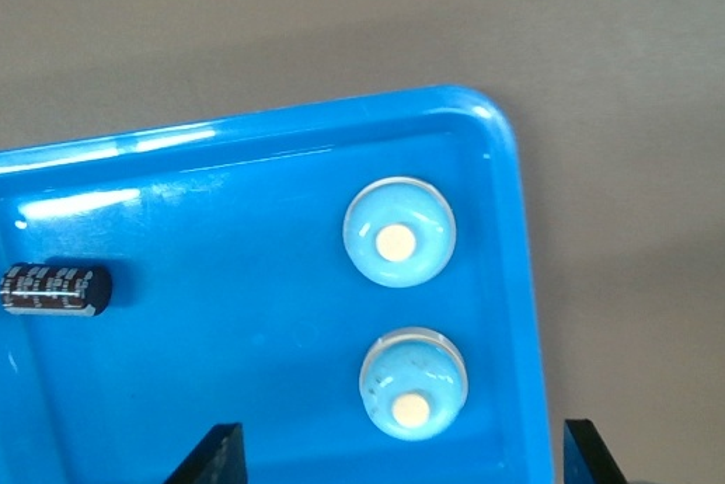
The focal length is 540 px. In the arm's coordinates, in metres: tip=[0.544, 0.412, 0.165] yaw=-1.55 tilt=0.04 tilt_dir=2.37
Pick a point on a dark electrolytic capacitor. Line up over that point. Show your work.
Dark electrolytic capacitor: pixel (32, 288)
Where the gripper would land: (426, 292)
Gap right in the picture: about -0.216 m
Gap up in the picture: about 0.012 m
Picture right, in the arm's axes = (cos(yaw), sin(yaw)) = (cos(-1.55), sin(-1.55)) = (0.021, -1.000)
Picture up, in the arm's axes = (-sin(yaw), cos(yaw)) = (1.000, 0.021)
Move = gap right * picture right + gap up * picture up = -0.216 * (0.021, -1.000) + 0.012 * (1.000, 0.021) = (0.007, 0.216) m
New position = tip + move = (0.544, 0.412) + (0.007, 0.216) = (0.551, 0.628) m
Length of the move = sqrt(0.007^2 + 0.216^2) = 0.216 m
Lined up to begin with (within 0.02 m)? 0.216 >= 0.02, so no
